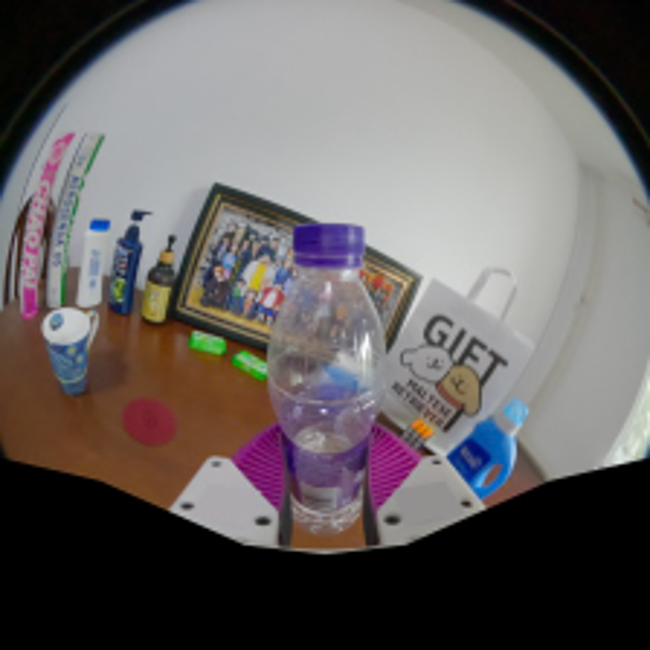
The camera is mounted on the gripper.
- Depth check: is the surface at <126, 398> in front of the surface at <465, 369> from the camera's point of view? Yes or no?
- yes
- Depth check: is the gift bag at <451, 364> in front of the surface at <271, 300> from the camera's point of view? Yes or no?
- yes
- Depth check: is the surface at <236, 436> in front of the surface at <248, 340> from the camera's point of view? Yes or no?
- yes
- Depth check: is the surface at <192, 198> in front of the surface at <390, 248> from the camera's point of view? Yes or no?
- yes
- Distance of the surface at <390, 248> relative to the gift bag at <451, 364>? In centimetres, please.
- 38cm
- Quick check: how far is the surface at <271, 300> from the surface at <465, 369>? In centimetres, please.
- 48cm
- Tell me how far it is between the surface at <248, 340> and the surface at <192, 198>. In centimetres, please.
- 40cm
